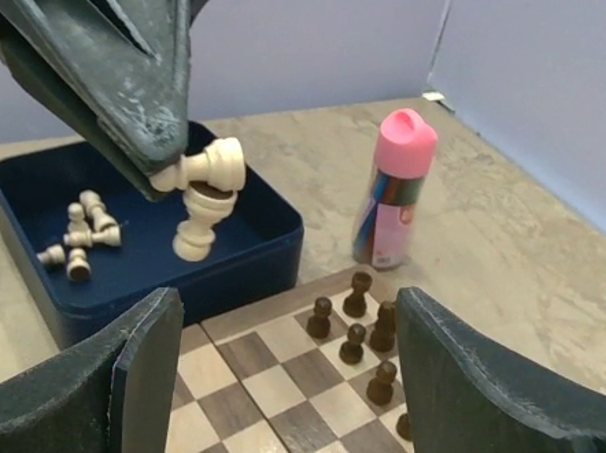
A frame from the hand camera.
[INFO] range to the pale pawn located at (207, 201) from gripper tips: 4.9 cm.
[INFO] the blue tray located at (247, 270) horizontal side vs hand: Left.
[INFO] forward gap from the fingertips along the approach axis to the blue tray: 15.4 cm.
